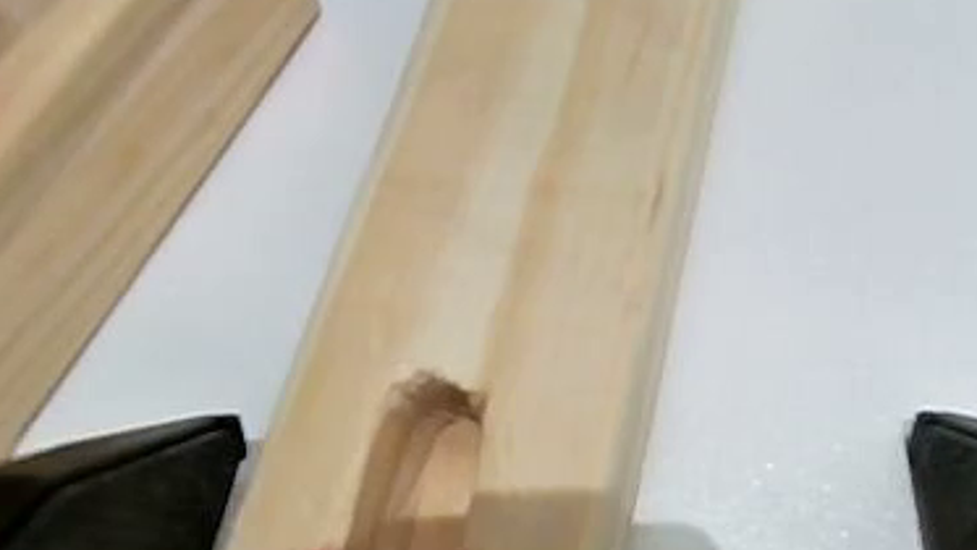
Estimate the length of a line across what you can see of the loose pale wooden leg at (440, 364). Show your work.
Physical size ~ 4.1 cm
Edges: (307, 328), (650, 422)
Apparent size = sqrt((650 - 307)**2 + (422 - 328)**2) = 356 px
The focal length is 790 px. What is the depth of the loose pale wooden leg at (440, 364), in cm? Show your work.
Depth = focal length * physical size / apparent size = 790 * 4.1 / 356 = 9.1 cm
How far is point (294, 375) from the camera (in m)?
0.089
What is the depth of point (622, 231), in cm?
8.9
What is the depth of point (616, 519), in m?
0.078
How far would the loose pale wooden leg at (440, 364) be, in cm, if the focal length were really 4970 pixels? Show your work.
Depth = focal length * physical size / apparent size = 4970 * 4.1 / 356 = 57.2 cm
